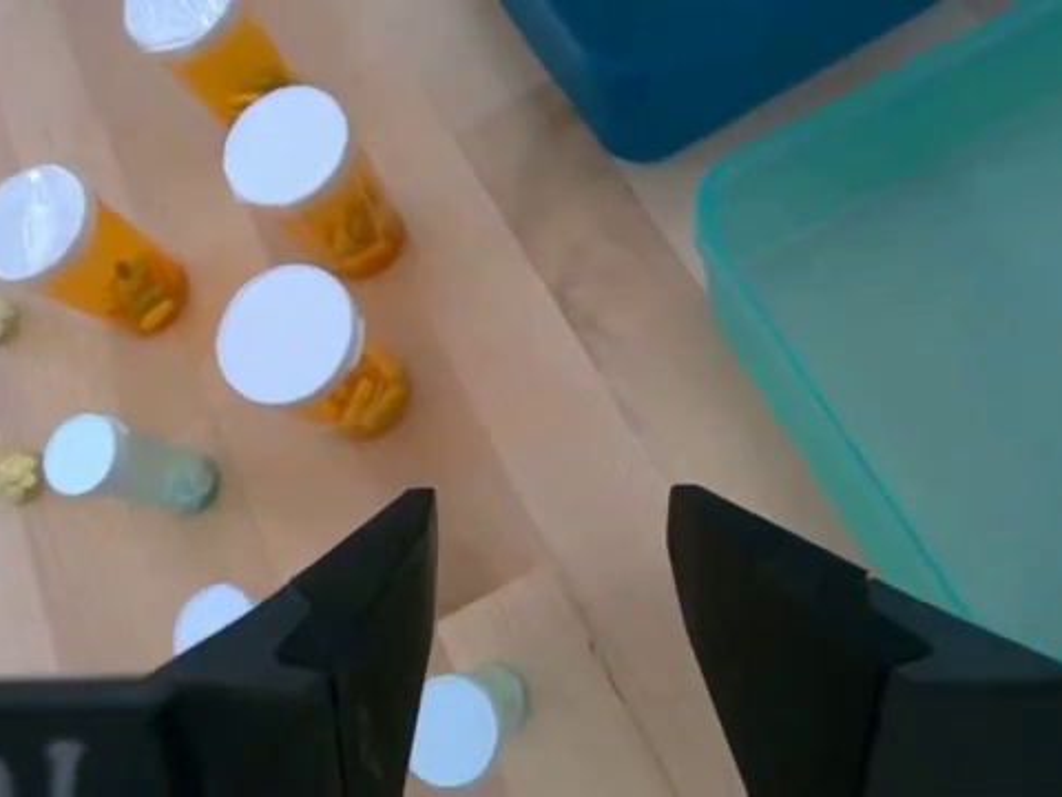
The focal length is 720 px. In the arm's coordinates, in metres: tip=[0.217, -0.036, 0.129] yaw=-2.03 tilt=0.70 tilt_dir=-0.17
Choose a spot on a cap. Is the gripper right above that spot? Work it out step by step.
Cap: at (293, 324)
Where the gripper would land: (617, 579)
Gap right in the picture ≈ -0.085 m
Gap up in the picture ≈ 0.067 m
Picture right, in the arm's axes = (cos(yaw), sin(yaw)) = (cos(-2.03), sin(-2.03)) = (-0.443, -0.896)
Picture up, in the arm's axes = (-sin(yaw), cos(yaw)) = (0.896, -0.443)
Move = gap right × picture right + gap up × picture up = -0.085 × (-0.443, -0.896) + 0.067 × (0.896, -0.443) = (0.098, 0.046) m
Goal = tip + move = (0.217, -0.036) + (0.098, 0.046) = (0.315, 0.010) m
Length of the move = √(0.098² + 0.046²) = 0.108 m
Lined up (within 0.02 m)? 0.108 ≥ 0.02, so no
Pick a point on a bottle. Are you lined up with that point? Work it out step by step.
Bottle: at (302, 176)
Where the gripper would land: (617, 579)
Gap right in the picture ≈ -0.086 m
Gap up in the picture ≈ 0.118 m
Picture right, in the arm's axes = (cos(yaw), sin(yaw)) = (cos(-2.03), sin(-2.03)) = (-0.443, -0.896)
Picture up, in the arm's axes = (-sin(yaw), cos(yaw)) = (0.896, -0.443)
Move = gap right × picture right + gap up × picture up = -0.086 × (-0.443, -0.896) + 0.118 × (0.896, -0.443) = (0.144, 0.025) m
Goal = tip + move = (0.217, -0.036) + (0.144, 0.025) = (0.361, -0.011) m
Length of the move = √(0.144² + 0.025²) = 0.146 m
Lined up (within 0.02 m)? 0.146 ≥ 0.02, so no
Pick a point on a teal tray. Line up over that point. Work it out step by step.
Teal tray: at (950, 233)
Where the gripper would land: (617, 579)
Gap right in the picture ≈ 0.115 m
Gap up in the picture ≈ 0.110 m
Picture right, in the arm's axes = (cos(yaw), sin(yaw)) = (cos(-2.03), sin(-2.03)) = (-0.443, -0.896)
Picture up, in the arm's axes = (-sin(yaw), cos(yaw)) = (0.896, -0.443)
Move = gap right × picture right + gap up × picture up = 0.115 × (-0.443, -0.896) + 0.110 × (0.896, -0.443) = (0.048, -0.152) m
Goal = tip + move = (0.217, -0.036) + (0.048, -0.152) = (0.265, -0.188) m
Length of the move = √(0.048² + (-0.152)²) = 0.159 m
Lined up before moving (within 0.02 m)? 0.159 ≥ 0.02, so no
